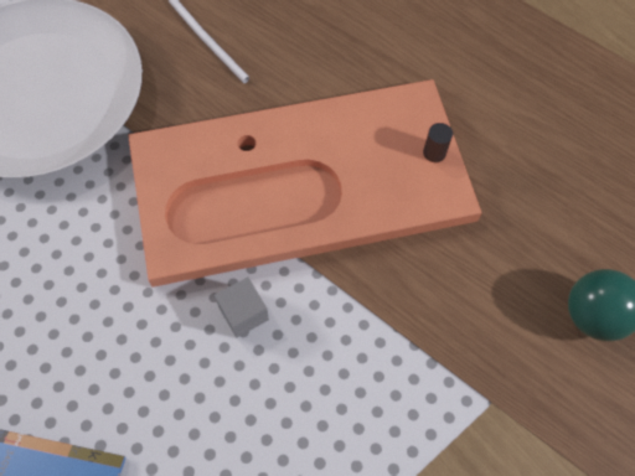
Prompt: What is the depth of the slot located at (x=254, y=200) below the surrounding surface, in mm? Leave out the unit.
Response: 8

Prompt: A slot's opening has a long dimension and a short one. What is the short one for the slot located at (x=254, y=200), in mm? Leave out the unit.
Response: 44

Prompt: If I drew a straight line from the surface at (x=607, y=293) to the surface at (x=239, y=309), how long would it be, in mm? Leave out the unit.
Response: 195

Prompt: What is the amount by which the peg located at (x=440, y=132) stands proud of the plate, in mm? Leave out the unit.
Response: 22

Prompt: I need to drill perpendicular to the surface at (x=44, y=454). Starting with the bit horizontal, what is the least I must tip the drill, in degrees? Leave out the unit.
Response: 80

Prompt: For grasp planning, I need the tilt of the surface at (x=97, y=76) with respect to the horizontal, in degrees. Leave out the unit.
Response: 0

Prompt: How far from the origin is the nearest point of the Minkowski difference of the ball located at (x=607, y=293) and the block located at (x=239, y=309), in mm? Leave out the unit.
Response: 166

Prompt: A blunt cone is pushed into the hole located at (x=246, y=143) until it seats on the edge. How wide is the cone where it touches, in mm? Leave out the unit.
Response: 12

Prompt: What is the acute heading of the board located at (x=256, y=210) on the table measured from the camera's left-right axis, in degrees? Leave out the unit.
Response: 13

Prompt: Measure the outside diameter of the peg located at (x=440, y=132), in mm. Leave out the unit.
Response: 15

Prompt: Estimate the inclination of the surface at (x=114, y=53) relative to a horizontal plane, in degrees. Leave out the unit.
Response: 27

